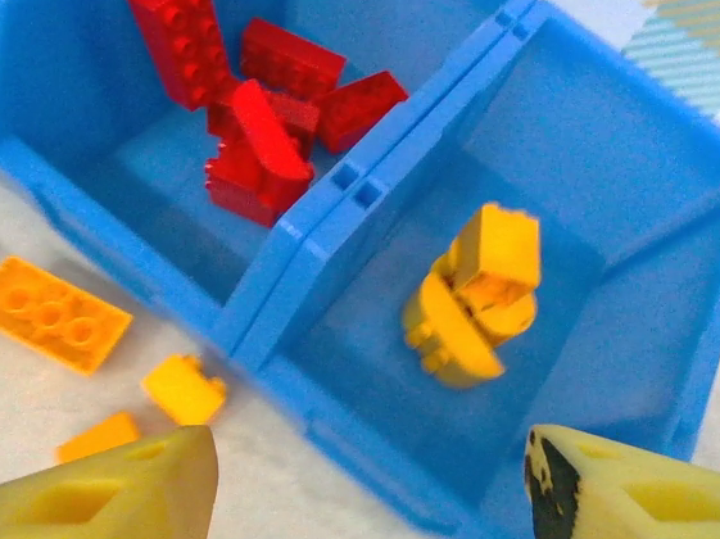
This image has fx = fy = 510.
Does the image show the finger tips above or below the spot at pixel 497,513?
In the image, the finger tips are above the spot at pixel 497,513.
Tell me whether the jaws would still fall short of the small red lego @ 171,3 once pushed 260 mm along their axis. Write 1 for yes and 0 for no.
0
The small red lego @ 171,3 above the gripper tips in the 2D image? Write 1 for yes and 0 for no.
1.
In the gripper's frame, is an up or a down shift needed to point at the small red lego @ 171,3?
It's up.
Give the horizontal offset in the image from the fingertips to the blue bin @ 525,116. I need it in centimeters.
That's 9.6 cm right.
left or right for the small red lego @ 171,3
Pretty sure it's left.
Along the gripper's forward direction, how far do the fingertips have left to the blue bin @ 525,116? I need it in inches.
9.7 in from the fingertips.
